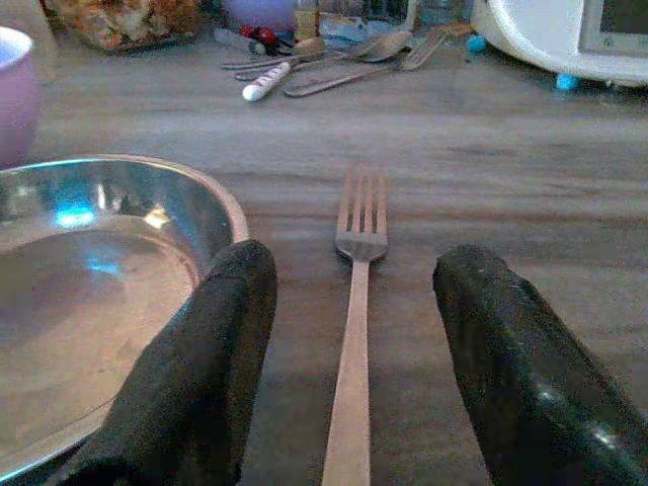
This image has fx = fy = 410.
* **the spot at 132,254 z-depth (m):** 0.166
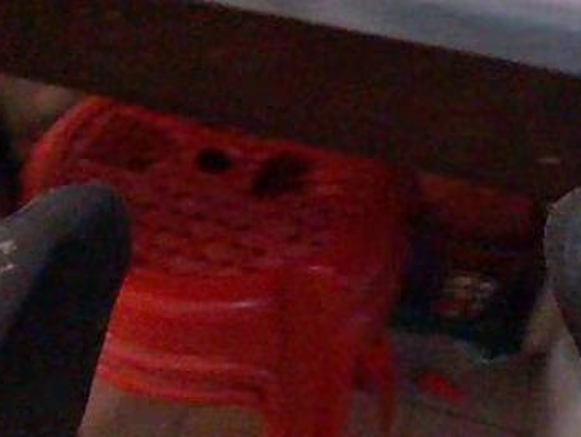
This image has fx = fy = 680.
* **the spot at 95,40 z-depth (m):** 0.257
